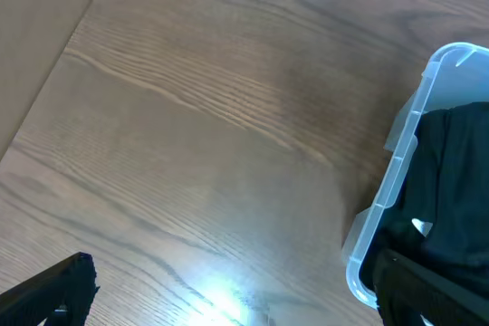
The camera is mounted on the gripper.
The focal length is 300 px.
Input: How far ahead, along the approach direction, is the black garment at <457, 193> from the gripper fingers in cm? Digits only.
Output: 21.5
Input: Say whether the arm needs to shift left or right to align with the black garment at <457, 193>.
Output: right
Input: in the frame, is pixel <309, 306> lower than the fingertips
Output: yes
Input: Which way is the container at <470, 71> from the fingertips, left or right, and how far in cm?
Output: right: 26.8
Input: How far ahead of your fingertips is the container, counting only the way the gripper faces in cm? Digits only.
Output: 26.2
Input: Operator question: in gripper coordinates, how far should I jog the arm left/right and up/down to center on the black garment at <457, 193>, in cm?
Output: right: 26.5, then down: 10.6
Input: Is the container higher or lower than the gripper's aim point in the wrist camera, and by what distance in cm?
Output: up: 2.2
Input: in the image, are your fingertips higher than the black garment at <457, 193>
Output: no
